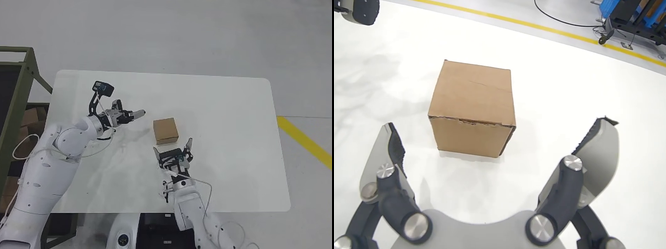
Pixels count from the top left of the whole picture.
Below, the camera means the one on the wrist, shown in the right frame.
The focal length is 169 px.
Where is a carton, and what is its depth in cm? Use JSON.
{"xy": [472, 109], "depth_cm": 16.4}
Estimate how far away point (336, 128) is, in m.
0.225
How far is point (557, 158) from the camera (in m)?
0.232
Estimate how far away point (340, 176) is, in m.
0.193
